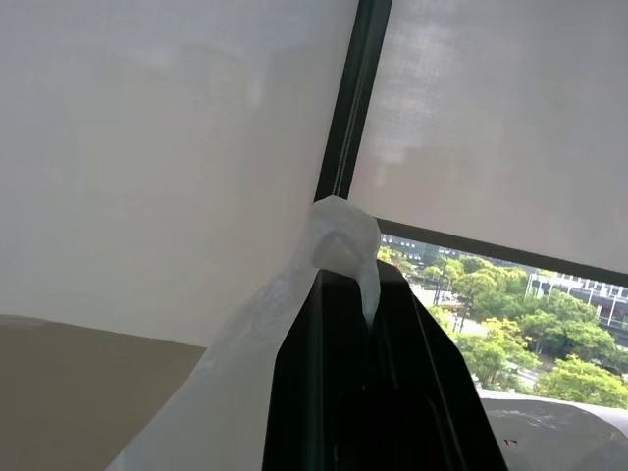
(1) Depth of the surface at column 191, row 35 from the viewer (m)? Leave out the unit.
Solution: 0.545
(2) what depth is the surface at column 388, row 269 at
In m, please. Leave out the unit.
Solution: 0.082
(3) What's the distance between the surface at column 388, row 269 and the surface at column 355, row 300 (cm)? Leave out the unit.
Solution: 1.3
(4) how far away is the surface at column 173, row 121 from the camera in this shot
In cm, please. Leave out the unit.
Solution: 56.0
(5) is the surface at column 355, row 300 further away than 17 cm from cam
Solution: No
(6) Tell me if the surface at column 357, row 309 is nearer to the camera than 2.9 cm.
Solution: No
